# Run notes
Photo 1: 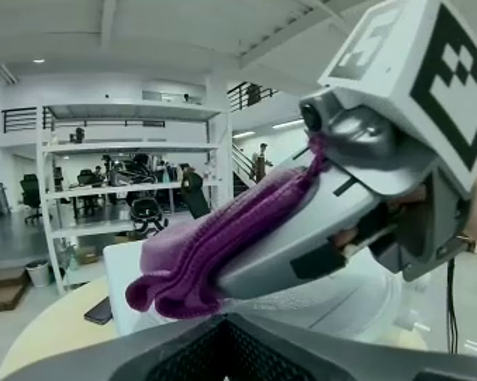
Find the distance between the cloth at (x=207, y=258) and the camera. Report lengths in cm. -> about 13 centimeters
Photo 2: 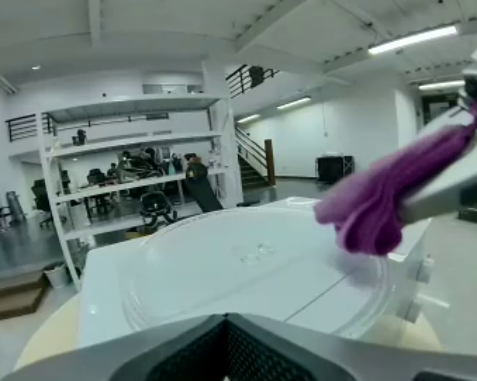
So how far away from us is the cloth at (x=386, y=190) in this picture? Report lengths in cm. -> about 15 centimeters
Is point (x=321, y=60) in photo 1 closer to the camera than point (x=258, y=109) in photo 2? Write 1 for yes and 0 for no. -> 1
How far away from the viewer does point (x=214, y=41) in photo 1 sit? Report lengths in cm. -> about 258 centimeters
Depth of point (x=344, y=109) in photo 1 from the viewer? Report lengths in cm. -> about 13 centimeters
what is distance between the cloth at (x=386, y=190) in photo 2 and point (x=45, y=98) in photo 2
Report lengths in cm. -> about 820 centimeters
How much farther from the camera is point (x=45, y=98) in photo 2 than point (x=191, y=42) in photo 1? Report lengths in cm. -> 232 centimeters
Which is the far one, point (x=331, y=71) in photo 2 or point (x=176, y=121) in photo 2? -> point (x=176, y=121) in photo 2
